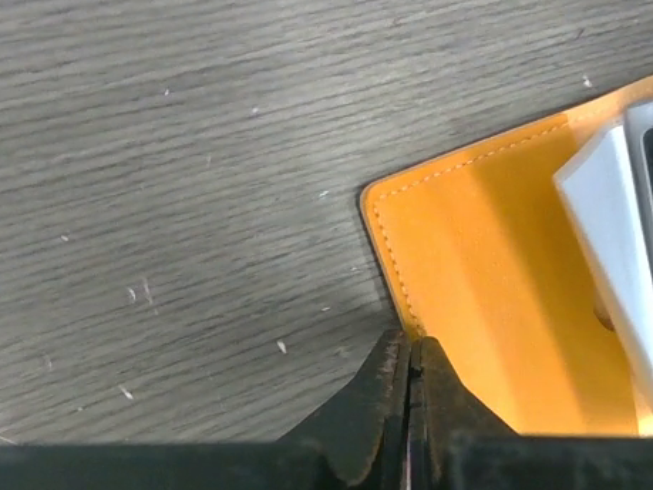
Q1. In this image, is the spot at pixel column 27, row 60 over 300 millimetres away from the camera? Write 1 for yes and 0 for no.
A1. 0

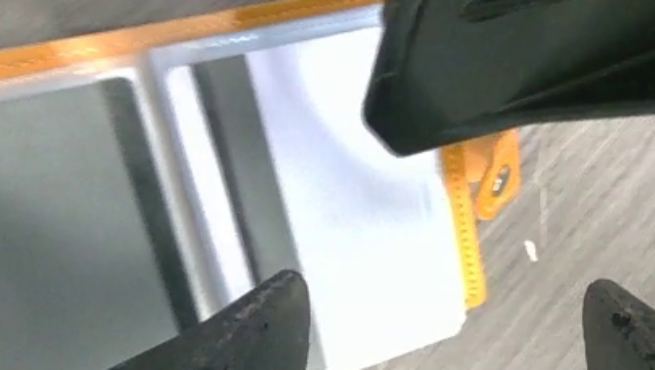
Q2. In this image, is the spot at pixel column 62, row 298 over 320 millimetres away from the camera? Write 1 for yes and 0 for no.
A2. 0

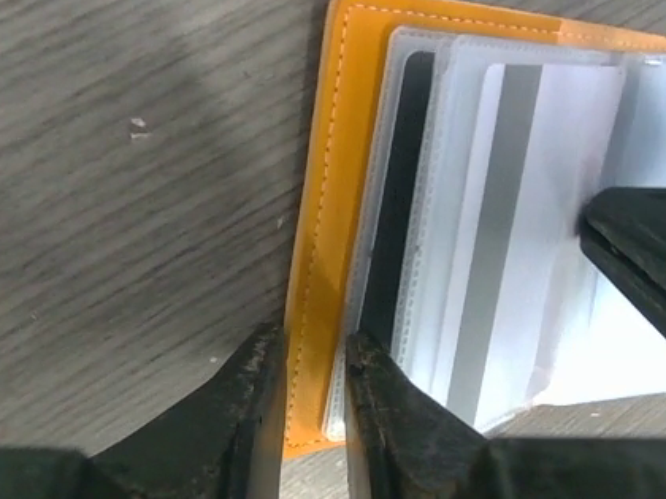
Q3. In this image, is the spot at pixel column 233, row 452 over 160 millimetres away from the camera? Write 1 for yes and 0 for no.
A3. 0

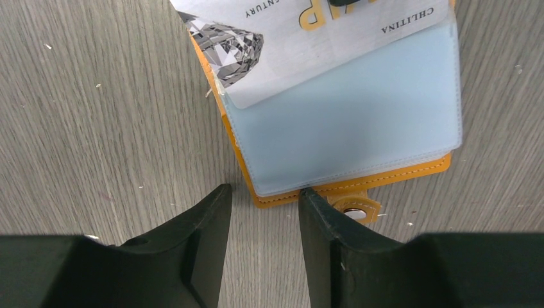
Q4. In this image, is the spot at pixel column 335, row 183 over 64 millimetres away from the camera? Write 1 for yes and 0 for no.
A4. 1

